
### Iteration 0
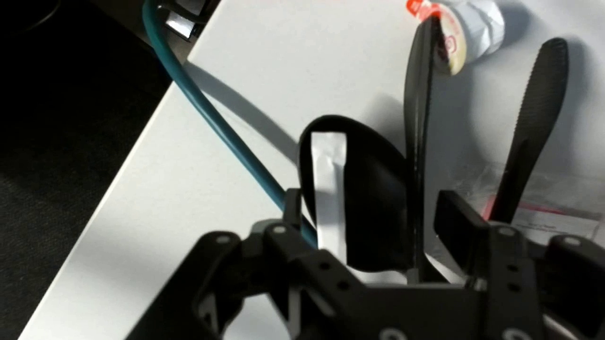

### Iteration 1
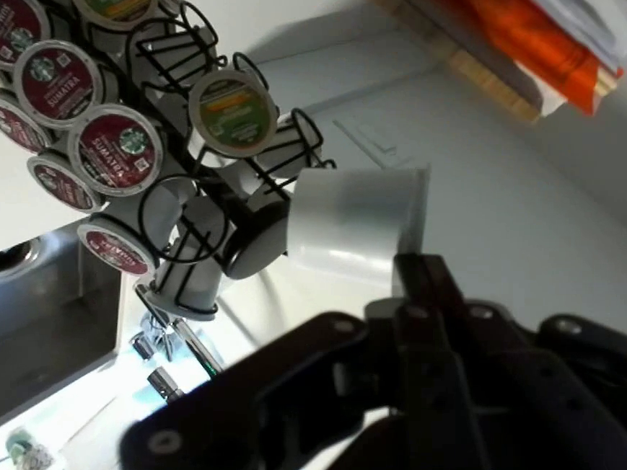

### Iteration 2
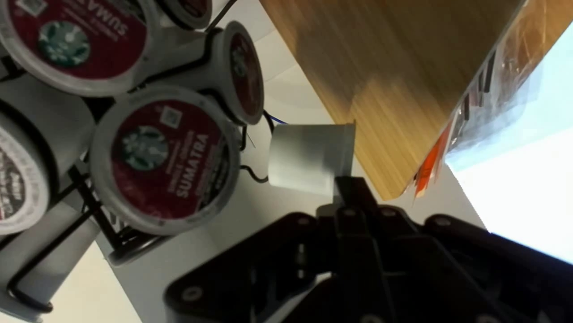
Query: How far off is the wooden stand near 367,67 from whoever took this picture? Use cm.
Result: About 23.3 centimetres
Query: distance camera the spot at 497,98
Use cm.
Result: About 29.3 centimetres
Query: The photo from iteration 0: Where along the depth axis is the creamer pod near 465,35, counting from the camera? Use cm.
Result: About 15.9 centimetres
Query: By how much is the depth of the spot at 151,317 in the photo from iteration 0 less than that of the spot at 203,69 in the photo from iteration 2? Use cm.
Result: 6.2 centimetres
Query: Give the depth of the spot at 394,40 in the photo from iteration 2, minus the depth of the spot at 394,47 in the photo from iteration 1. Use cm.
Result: -84.7 centimetres
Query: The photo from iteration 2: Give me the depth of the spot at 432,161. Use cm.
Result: About 26.8 centimetres
